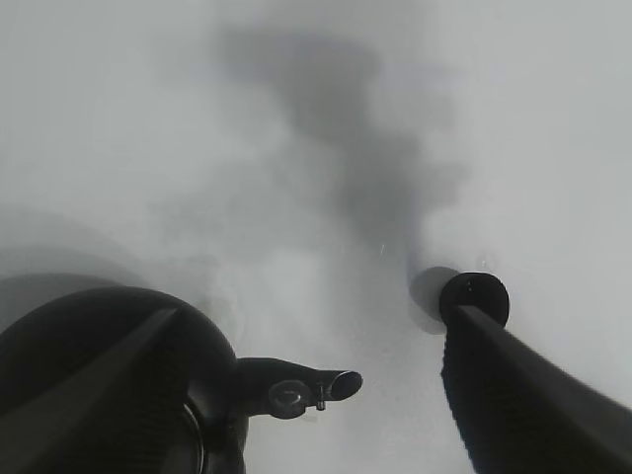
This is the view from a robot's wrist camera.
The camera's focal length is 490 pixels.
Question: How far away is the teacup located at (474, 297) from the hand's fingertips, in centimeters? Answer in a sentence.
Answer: The fingertips are 28.2 cm from the teacup located at (474, 297).

